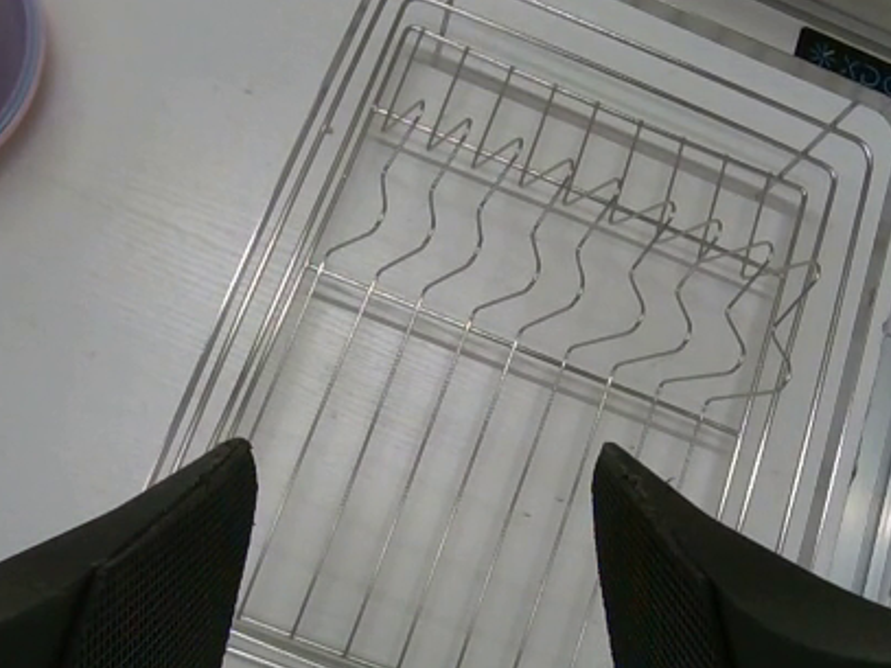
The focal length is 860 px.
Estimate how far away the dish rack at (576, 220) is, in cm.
53.9
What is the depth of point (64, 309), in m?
0.492
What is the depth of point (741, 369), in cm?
54.3
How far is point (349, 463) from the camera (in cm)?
49.7
